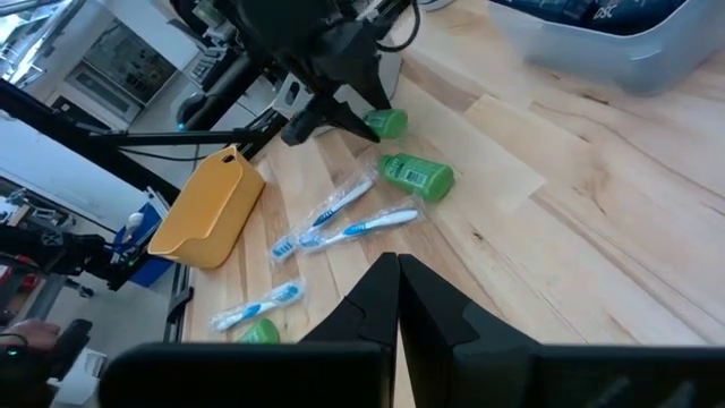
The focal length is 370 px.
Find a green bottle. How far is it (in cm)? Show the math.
Pixel: (421, 176)
Edges: (411, 192), (420, 158)
Size in pixels = √((420 - 411)² + (192 - 158)²) = 35 px
Real size ≈ 3.7 cm
Depth = focal length · real size / size in pixels = 370 · 3.7 / 35 = 39.1 cm
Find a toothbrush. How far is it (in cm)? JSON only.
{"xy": [315, 243], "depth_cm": 44.3}
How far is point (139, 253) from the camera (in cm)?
83.2
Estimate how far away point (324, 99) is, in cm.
39.8
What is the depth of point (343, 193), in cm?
47.9
